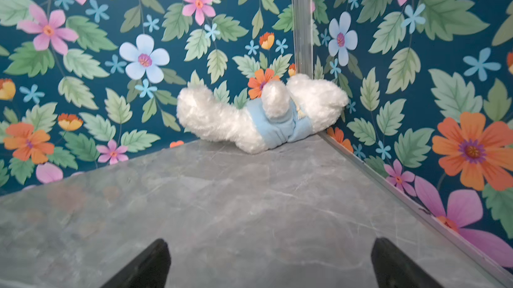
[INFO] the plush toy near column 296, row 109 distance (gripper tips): 11 inches
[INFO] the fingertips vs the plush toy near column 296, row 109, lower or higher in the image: lower
